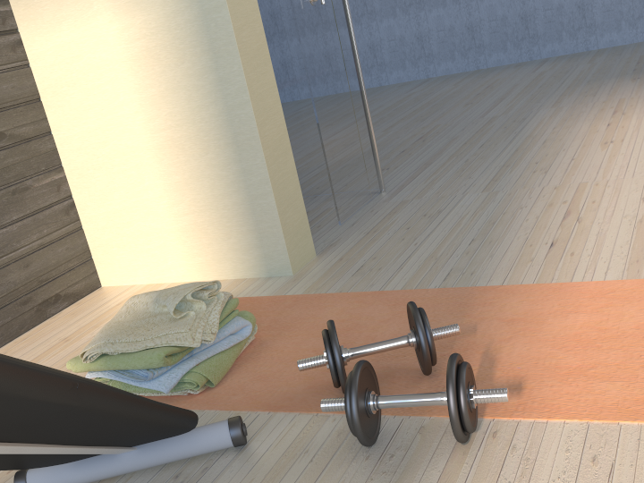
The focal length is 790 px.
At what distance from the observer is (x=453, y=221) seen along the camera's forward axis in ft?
9.85

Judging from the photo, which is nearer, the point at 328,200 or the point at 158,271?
the point at 158,271

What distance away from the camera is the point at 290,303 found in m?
2.52

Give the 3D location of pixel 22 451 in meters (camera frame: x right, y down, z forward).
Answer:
(-0.43, 0.30, 1.14)

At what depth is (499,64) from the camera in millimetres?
7446

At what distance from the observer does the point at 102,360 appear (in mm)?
2060

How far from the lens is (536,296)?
7.05ft

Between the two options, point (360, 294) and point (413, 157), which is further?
point (413, 157)

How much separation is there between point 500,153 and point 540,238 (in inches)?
55.3

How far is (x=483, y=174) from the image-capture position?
11.8 ft

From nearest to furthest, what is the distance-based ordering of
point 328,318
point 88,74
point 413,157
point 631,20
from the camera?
1. point 328,318
2. point 88,74
3. point 413,157
4. point 631,20

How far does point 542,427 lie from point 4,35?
7.60 feet

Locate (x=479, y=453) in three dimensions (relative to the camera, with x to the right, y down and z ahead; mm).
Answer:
(302, 406, 1501)

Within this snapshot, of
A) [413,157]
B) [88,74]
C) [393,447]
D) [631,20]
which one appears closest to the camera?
[393,447]

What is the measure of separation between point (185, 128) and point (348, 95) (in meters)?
0.88

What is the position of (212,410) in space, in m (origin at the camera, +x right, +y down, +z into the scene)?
(-0.27, 0.41, 1.92)

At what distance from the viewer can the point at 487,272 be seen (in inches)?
94.9

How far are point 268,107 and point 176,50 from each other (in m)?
0.36

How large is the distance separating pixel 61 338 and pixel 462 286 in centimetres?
136

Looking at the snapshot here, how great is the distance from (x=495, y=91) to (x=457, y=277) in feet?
12.6

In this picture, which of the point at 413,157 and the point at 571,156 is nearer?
the point at 571,156

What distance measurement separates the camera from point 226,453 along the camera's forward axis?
171 centimetres

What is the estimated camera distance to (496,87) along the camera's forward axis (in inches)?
242
